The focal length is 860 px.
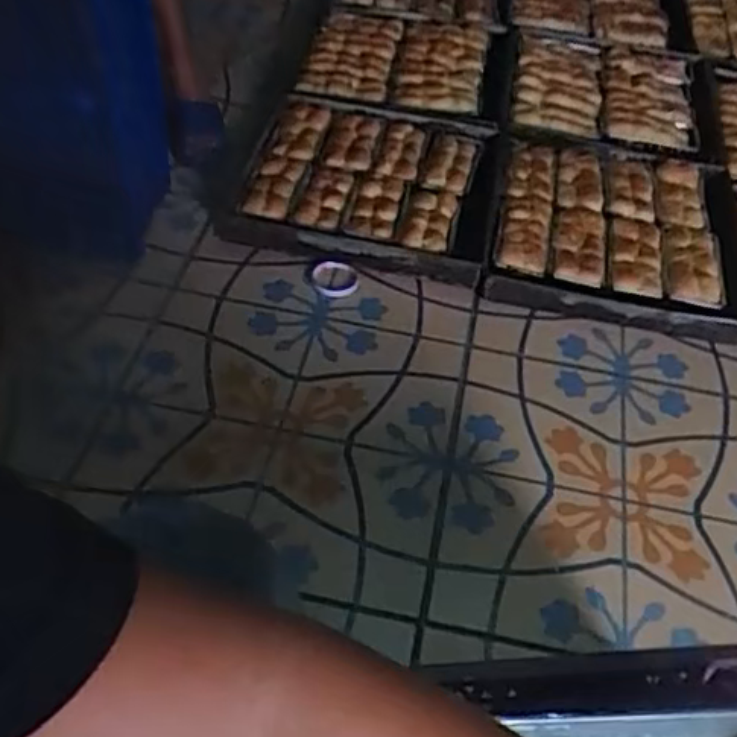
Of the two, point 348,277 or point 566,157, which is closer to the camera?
point 348,277

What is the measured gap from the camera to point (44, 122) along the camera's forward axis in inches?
53.45

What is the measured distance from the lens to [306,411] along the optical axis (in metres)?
1.28

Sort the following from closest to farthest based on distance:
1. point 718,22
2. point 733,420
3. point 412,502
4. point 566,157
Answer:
point 412,502 → point 733,420 → point 566,157 → point 718,22

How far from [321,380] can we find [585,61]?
1.10 meters

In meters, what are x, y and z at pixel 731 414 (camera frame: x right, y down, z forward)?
(0.564, 0.071, 1.323)

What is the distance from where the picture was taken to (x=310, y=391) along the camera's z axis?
1.32m

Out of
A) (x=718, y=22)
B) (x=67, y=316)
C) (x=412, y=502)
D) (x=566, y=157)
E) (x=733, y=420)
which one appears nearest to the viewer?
(x=412, y=502)

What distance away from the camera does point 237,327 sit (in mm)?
1390

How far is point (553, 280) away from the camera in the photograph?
1442 mm

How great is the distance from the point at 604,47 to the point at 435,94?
15.64 inches

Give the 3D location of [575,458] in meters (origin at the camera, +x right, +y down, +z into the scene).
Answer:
(0.301, 0.131, 1.242)

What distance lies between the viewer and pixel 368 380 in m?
1.33

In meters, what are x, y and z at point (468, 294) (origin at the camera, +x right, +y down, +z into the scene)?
(0.171, -0.127, 1.463)

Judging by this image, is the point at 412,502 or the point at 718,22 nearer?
the point at 412,502

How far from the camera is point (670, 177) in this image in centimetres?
165.3

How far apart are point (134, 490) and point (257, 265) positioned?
1.629ft

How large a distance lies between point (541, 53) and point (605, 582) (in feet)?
4.39

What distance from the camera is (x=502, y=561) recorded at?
3.661ft

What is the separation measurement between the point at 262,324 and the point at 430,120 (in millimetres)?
665

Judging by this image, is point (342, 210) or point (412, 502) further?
point (342, 210)

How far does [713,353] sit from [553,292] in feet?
0.90

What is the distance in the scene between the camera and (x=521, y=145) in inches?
68.24
